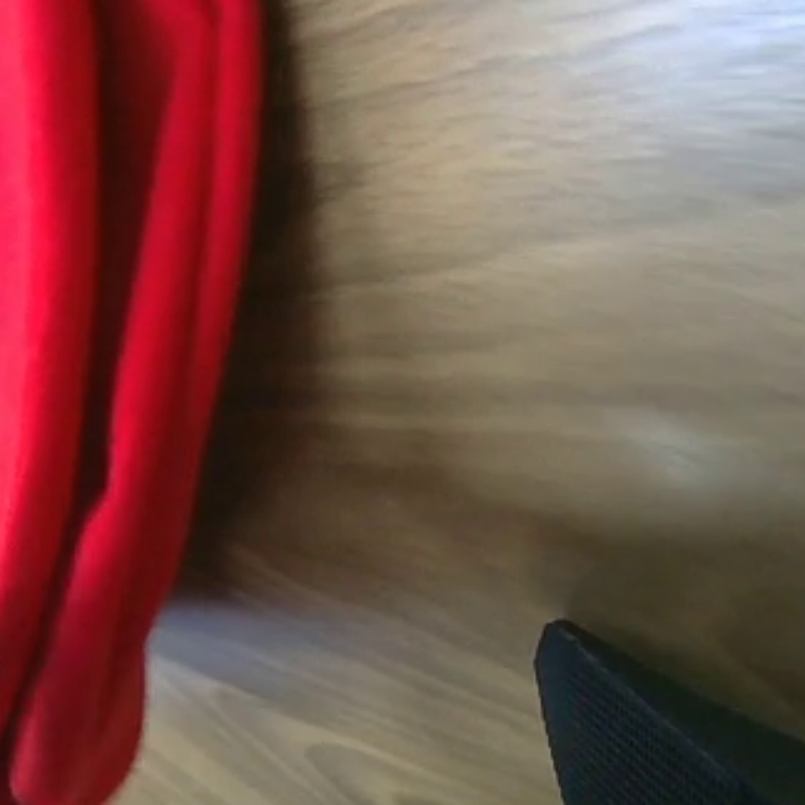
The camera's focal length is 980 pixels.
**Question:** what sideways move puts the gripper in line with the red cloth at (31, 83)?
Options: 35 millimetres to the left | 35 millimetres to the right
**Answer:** 35 millimetres to the left

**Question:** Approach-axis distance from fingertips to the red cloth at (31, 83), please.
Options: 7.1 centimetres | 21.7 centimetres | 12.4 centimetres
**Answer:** 7.1 centimetres

